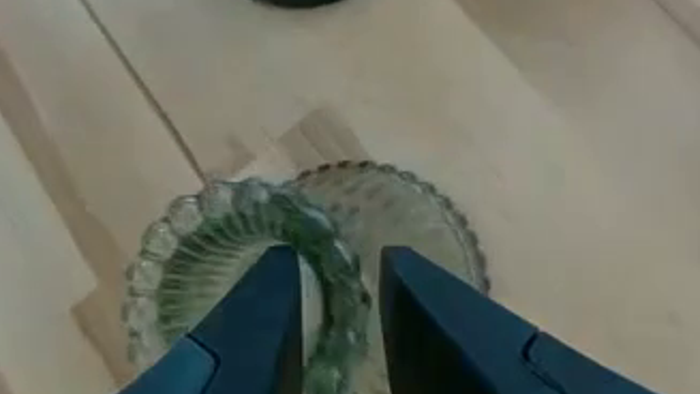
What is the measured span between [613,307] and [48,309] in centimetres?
15.8

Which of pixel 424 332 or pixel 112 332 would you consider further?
pixel 112 332

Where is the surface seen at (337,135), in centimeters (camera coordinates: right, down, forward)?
(-0.4, -1.7, 19.3)

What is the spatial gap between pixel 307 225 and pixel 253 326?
43 millimetres

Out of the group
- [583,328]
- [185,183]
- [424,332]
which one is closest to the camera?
[424,332]

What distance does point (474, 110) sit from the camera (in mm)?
186

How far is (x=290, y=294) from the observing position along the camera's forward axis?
8.6 centimetres

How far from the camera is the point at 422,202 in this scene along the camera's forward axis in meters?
0.180

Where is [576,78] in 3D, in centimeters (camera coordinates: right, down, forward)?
(5.7, -3.0, 18.2)

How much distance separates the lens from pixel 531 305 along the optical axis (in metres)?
0.179

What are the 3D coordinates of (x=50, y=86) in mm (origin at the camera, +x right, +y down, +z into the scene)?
(-96, -35, 214)

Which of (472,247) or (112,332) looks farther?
(112,332)

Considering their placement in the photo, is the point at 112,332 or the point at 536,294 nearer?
the point at 536,294

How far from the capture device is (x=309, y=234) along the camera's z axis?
11.8 centimetres

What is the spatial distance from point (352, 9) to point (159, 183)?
0.075 metres

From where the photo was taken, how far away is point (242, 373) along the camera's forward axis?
66 millimetres

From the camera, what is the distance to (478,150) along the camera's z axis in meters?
0.185

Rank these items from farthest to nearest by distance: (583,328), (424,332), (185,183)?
(185,183), (583,328), (424,332)

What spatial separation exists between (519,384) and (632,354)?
0.119 m

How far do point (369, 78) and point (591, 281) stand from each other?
0.077 metres

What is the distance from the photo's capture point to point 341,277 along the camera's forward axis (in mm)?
117

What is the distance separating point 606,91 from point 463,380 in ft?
0.412

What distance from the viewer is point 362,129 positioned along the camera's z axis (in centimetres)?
19.2
